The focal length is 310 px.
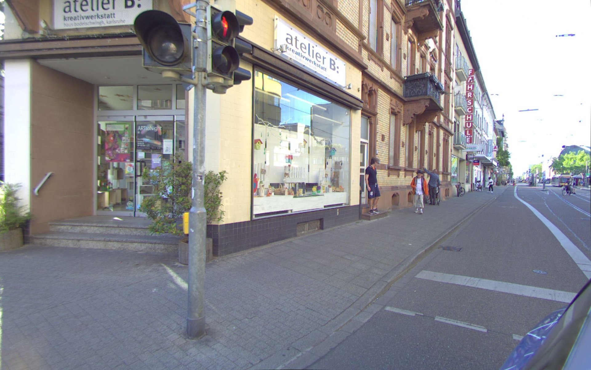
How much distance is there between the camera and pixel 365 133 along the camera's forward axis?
1058 centimetres

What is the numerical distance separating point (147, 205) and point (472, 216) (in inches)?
497

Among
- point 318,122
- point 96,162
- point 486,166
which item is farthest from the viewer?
point 486,166

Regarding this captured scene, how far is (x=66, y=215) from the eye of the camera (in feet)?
19.9

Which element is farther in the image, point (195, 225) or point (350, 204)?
point (350, 204)

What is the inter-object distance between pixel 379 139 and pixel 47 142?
373 inches

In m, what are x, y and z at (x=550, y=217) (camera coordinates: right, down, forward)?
(10.23, 1.37, 12.07)

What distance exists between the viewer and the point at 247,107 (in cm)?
539

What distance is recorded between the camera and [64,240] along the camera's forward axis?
531 centimetres

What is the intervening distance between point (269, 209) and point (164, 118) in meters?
2.92

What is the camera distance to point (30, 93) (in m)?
5.39

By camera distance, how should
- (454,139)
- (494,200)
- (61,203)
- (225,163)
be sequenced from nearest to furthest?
1. (225,163)
2. (61,203)
3. (494,200)
4. (454,139)

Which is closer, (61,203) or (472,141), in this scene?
(61,203)

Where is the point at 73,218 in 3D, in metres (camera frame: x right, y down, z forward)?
(-4.31, 0.71, 6.04)

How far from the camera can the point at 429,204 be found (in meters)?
14.9

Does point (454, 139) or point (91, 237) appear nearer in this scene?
point (91, 237)

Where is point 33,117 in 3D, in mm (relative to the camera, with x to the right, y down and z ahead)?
(-4563, -1090, 5393)

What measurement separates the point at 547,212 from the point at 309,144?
12704mm

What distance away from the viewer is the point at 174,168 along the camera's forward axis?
170 inches

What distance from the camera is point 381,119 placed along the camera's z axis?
11122 millimetres

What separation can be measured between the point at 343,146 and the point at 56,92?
6751mm

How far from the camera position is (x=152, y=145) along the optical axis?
655 cm

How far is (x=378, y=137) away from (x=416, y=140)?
16.8 feet
